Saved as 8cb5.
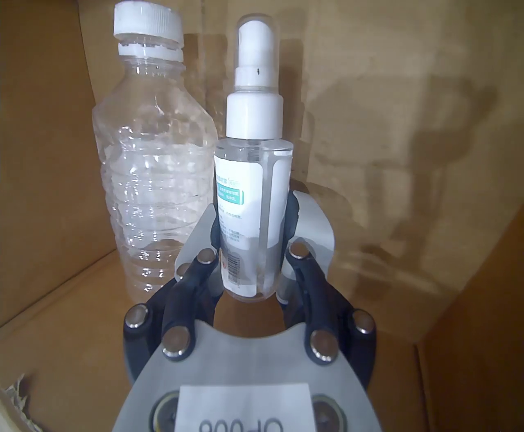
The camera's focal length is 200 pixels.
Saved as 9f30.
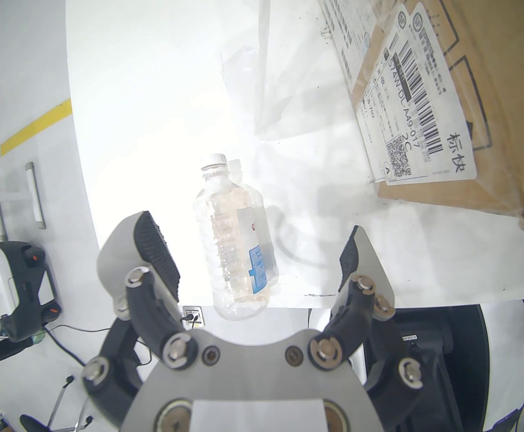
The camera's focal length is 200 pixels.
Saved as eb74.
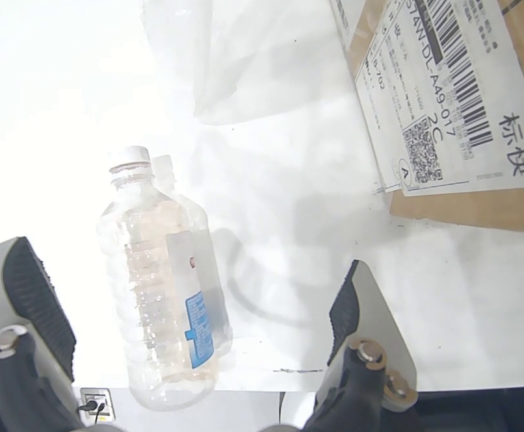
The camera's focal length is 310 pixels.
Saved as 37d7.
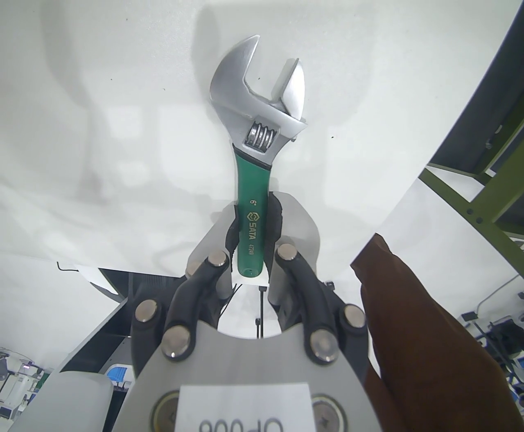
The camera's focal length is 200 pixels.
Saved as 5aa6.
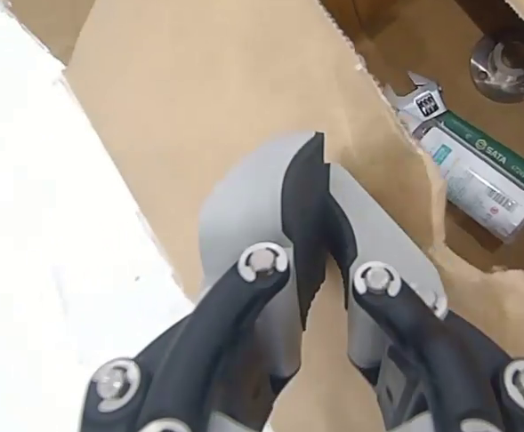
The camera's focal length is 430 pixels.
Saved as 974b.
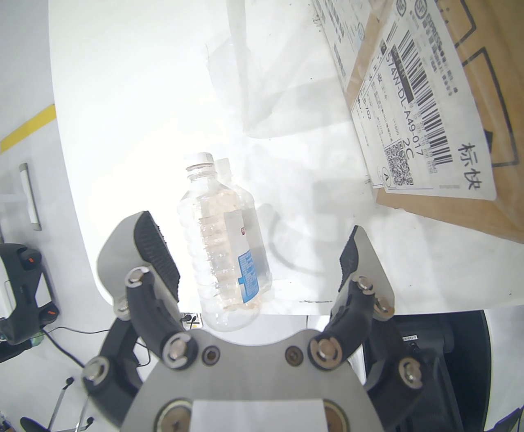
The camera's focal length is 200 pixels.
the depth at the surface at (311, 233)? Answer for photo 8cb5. 92 mm
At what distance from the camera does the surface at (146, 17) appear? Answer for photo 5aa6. 188 mm
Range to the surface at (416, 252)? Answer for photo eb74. 215 mm
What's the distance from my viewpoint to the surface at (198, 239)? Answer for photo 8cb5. 96 mm
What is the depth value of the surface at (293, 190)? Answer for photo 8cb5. 114 mm
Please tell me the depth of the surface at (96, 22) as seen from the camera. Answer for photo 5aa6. 203 mm
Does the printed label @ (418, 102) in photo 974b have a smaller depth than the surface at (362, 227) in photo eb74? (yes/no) Yes
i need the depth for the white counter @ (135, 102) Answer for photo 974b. 246 mm
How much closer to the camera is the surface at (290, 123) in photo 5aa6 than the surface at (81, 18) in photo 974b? 90 mm
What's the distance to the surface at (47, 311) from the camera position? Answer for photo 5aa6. 413 mm
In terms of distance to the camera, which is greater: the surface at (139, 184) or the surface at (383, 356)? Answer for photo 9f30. The surface at (139, 184)
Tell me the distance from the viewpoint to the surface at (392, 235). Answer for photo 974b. 194 mm
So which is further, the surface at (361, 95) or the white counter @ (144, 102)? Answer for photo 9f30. The white counter @ (144, 102)
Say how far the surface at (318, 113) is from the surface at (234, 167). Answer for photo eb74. 62 mm
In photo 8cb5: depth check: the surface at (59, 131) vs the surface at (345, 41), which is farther The surface at (59, 131)
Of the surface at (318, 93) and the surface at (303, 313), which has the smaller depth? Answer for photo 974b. The surface at (318, 93)
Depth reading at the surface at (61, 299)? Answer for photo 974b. 1328 mm
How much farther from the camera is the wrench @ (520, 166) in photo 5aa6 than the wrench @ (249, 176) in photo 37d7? 167 mm
